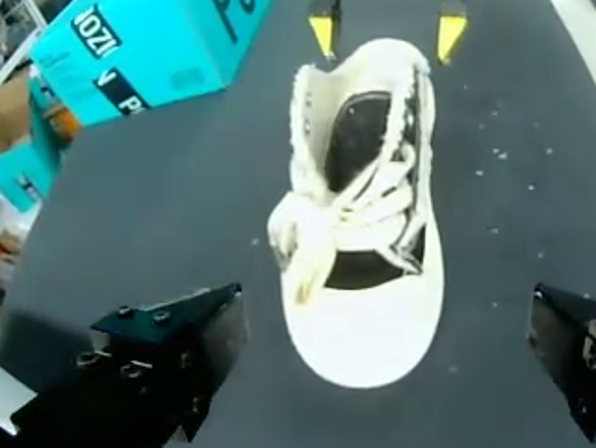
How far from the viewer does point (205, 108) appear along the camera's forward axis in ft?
1.417

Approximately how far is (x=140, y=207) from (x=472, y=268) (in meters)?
0.318

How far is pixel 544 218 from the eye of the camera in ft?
0.742

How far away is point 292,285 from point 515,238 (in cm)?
14.6

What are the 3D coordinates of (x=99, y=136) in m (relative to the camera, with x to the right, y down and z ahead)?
(-0.290, -0.108, 0.503)

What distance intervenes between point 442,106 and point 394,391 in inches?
9.07

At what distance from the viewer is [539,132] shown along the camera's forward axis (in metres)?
0.258

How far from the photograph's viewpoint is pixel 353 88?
0.248 metres

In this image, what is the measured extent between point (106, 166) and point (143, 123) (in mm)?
73

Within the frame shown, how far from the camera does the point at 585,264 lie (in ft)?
0.655

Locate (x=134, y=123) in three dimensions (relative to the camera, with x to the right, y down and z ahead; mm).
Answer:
(-222, -121, 478)

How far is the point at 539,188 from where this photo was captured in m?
0.237

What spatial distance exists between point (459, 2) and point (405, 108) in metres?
0.130

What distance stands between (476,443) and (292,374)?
0.395 ft

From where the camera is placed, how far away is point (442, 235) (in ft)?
0.825

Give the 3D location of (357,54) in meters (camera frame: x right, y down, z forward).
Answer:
(0.045, -0.135, 0.292)

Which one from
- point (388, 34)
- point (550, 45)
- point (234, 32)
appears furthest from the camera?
point (234, 32)

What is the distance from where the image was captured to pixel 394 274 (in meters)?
0.195

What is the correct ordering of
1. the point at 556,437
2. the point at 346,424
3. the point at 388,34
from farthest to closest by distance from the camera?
the point at 388,34, the point at 346,424, the point at 556,437

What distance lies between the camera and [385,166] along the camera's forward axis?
194 mm

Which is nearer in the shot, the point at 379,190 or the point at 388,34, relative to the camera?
the point at 379,190

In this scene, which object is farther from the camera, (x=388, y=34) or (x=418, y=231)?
(x=388, y=34)
